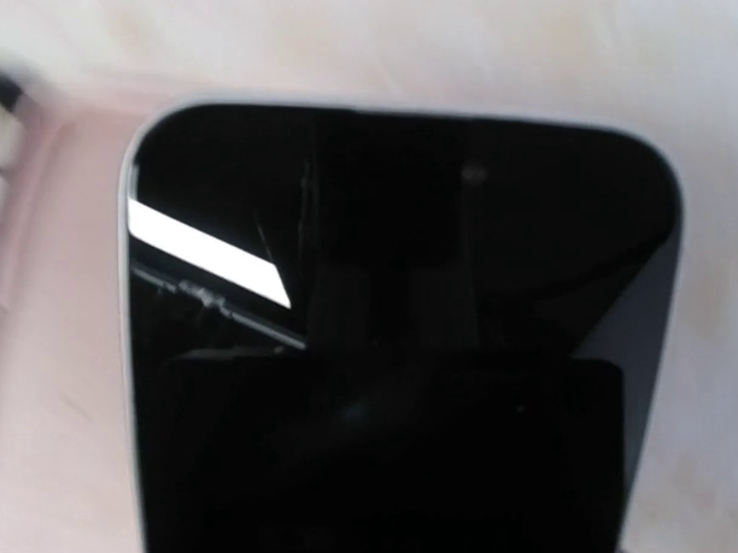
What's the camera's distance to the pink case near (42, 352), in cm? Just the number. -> 15.4
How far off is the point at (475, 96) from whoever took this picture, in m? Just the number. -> 0.169
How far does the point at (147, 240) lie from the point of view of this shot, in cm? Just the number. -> 15.7
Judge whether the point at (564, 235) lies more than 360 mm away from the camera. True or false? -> False.
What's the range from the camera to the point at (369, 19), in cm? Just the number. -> 16.9
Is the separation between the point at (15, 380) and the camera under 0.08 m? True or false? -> False.
